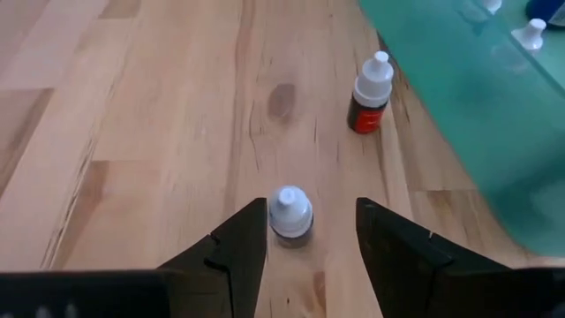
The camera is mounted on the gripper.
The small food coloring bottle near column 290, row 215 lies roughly 1.0 cm from the fingertips.
